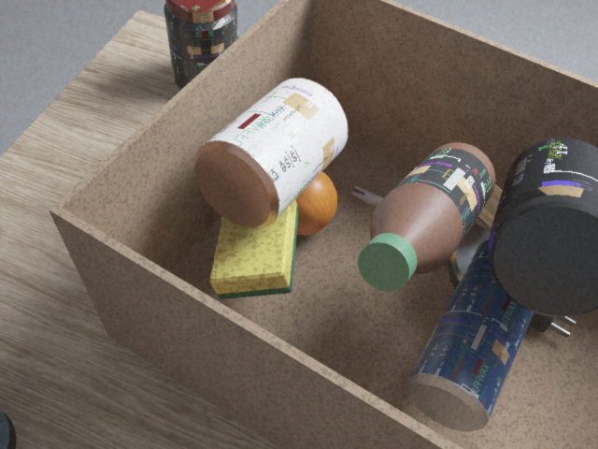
Prompt: The jar @ x=549, y=229 nearer to the lens than the sponge @ x=255, y=257? (yes/no)
Response: yes

Prompt: i need the depth for the bottle @ x=426, y=216
Report lengths in millimeters. No need to be exact.
Response: approx. 342 mm

Prompt: Distance of the spot at pixel x=264, y=307 from the lens? Report lengths in millimeters. No need to be exact.
Response: approx. 497 mm

Prompt: I need to know which of the can @ x=271, y=152 and the spot at pixel x=472, y=109 is farther from the camera.
Response: the spot at pixel x=472, y=109

